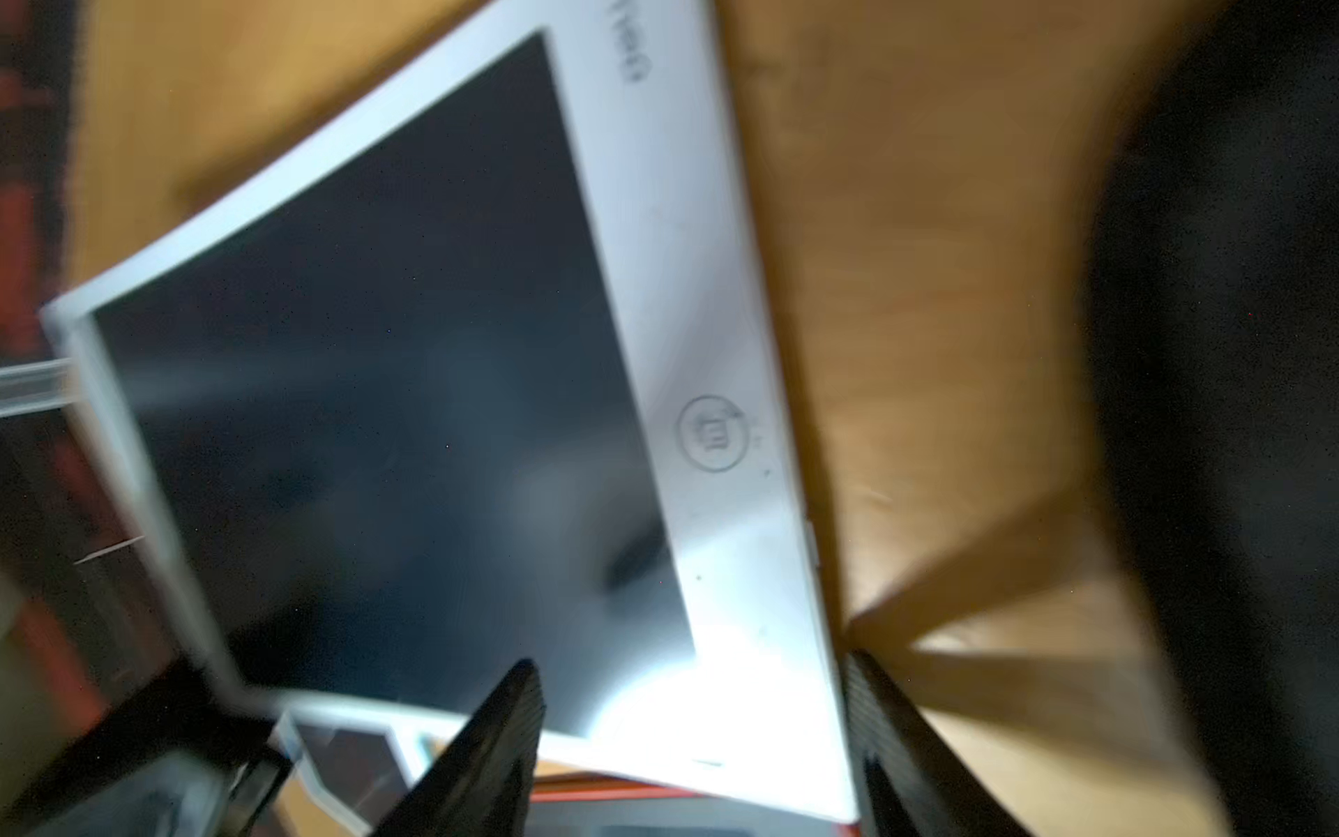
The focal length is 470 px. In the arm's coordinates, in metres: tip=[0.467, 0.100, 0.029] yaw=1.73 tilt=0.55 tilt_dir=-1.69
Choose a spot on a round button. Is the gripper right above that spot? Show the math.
Round button: at (714, 432)
Spot straight below the gripper: (692, 654)
Gap right in the picture ~ 0.003 m
Gap up in the picture ~ 0.048 m
Picture right, in the arm's axes = (cos(yaw), sin(yaw)) = (cos(1.73), sin(1.73)) = (-0.159, 0.987)
Picture up, in the arm's axes = (-sin(yaw), cos(yaw)) = (-0.987, -0.159)
Move = gap right * picture right + gap up * picture up = 0.003 * (-0.159, 0.987) + 0.048 * (-0.987, -0.159) = (-0.048, -0.005) m
Target = tip + move = (0.467, 0.100) + (-0.048, -0.005) = (0.419, 0.095) m
Distance to move = sqrt((-0.048)**2 + (-0.005)**2) = 0.048 m
Lined up (within 0.02 m)? 0.048 >= 0.02, so no
